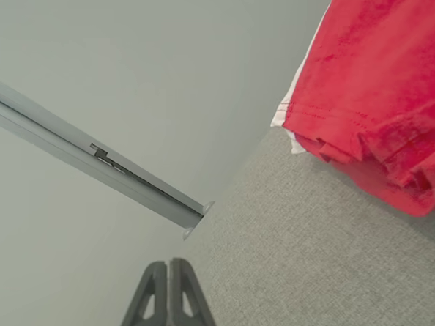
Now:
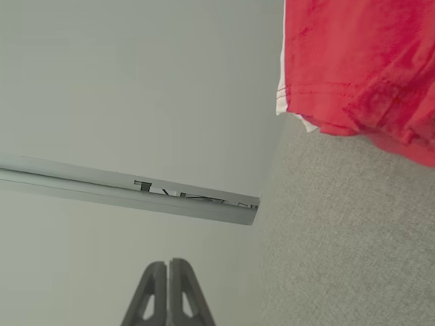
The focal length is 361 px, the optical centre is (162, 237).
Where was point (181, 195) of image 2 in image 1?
[128, 173]
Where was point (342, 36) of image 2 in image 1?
[370, 71]
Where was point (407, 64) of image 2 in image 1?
[432, 115]
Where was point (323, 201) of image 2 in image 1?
[281, 222]
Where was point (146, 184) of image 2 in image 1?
[102, 152]
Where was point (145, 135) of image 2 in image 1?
[120, 101]
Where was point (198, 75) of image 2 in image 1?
[193, 66]
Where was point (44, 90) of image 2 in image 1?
[32, 10]
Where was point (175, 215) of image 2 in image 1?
[120, 192]
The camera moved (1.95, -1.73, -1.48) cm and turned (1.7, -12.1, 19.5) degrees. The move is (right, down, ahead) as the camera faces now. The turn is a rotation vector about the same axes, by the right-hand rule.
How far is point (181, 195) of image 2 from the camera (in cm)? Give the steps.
Match in image 1: (128, 173)
Lens distortion: small
Without the rotation = (128, 173) rotated by (-1.7, 12.1, -19.5) degrees = (186, 186)
Disparity in y = 186 - 195 = -9 px, too small to triangulate
Depth: about 75.2 cm
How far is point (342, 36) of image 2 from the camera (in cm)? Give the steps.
Match in image 1: (370, 71)
Lens distortion: small
Without the rotation = (370, 71) rotated by (-1.7, 12.1, -19.5) degrees = (401, -19)
Disparity in x = 401 - 342 = 59 px
Pixels from centre = 401 - 162 = 239 px
Depth = (focal length * move right - pixels from centre * move ahead) / disparity = (361 * 1.95 - 239 * (-1.48)) / 59 = (703.95 - (-353.72)) / 59 = 1057.67 / 59 = 17.9 cm
